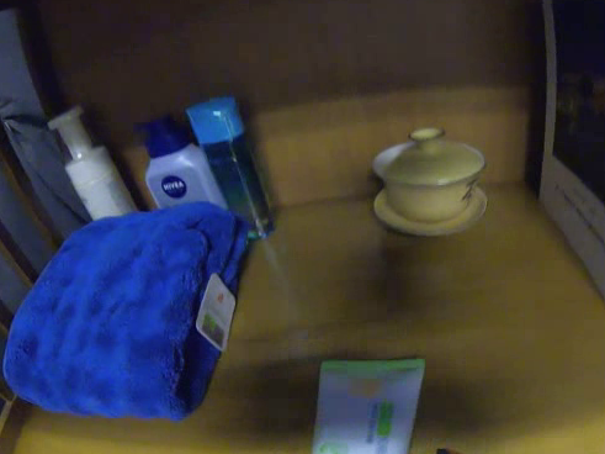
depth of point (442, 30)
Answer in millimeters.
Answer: Around 315 millimeters
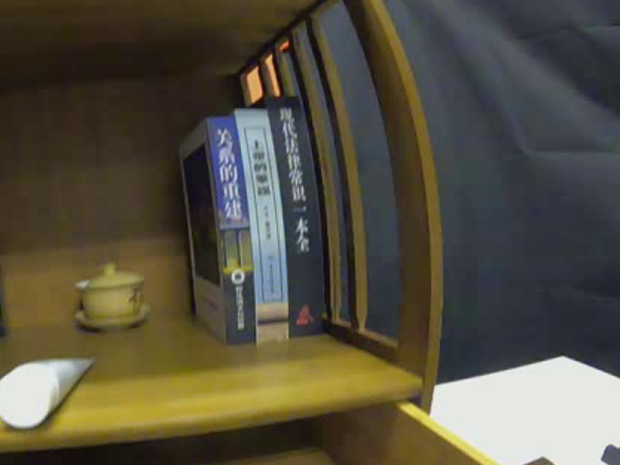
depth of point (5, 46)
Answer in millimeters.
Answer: Around 463 millimeters
